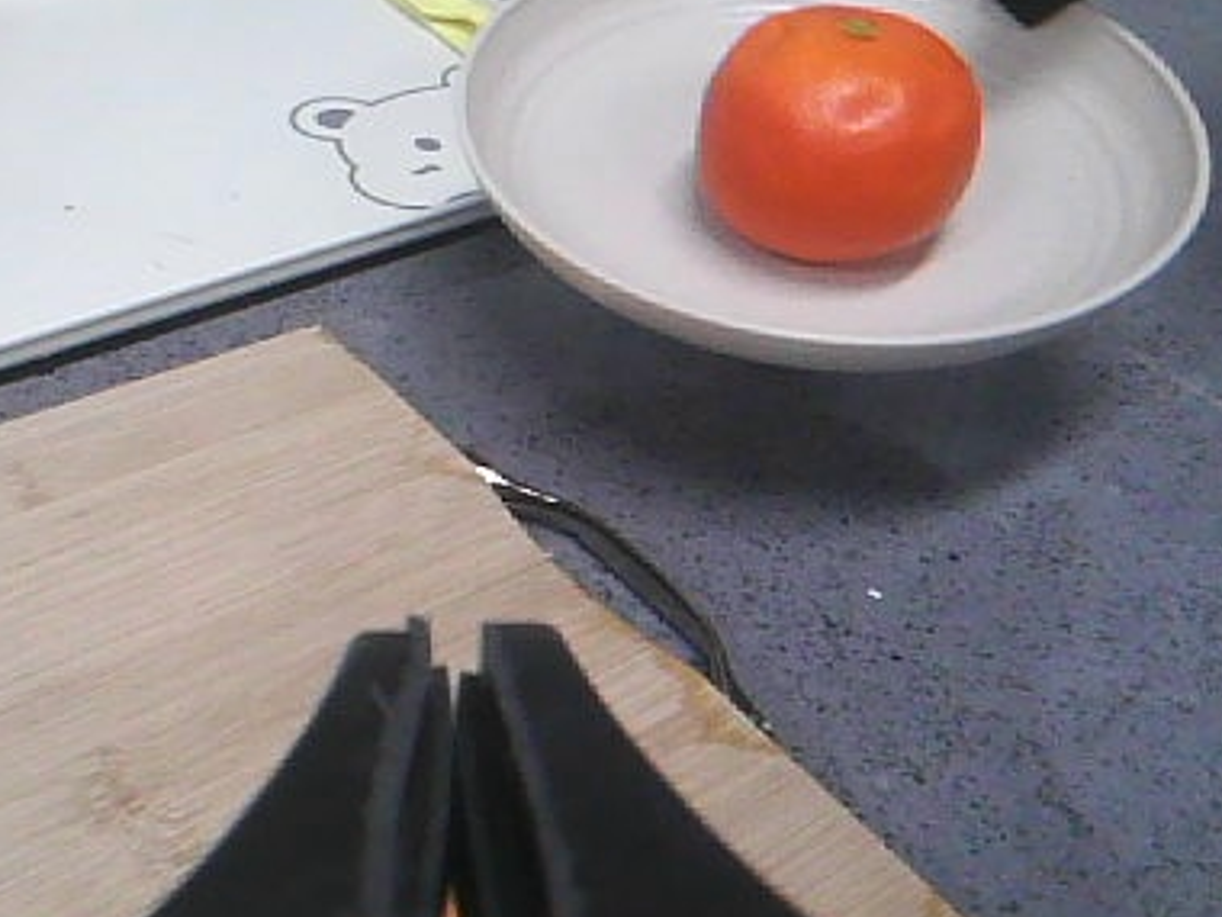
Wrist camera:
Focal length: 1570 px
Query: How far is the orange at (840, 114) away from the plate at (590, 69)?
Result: Roughly 100 mm.
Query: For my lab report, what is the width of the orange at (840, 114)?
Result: Roughly 71 mm.
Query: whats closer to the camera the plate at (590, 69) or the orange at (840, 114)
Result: The orange.
